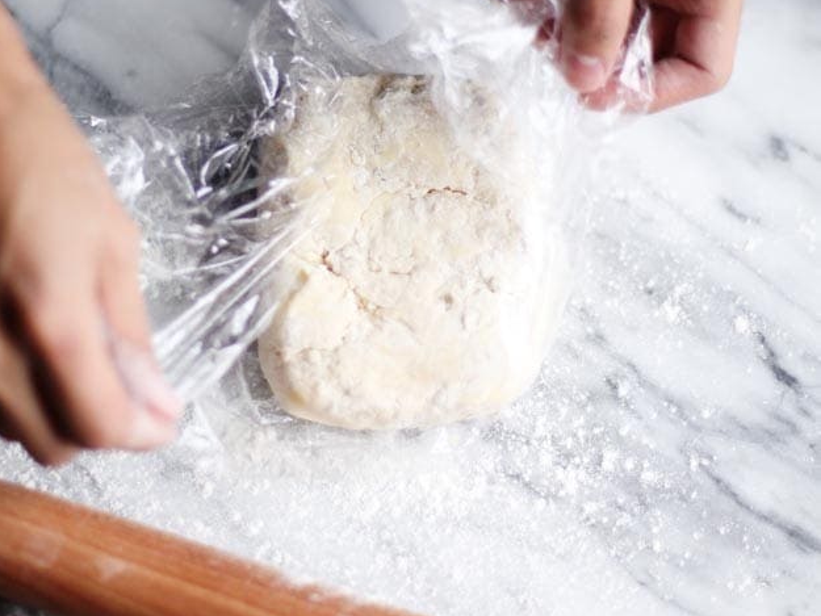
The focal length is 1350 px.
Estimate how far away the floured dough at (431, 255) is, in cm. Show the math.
Endpoints: (411, 75), (411, 429)
True span ≈ 20.5 cm
Apparent span = 429 - 75 = 354 px
Distance from the camera = focal length × true span / apparent span = 1350 × 20.5 / 354 = 78.2 cm
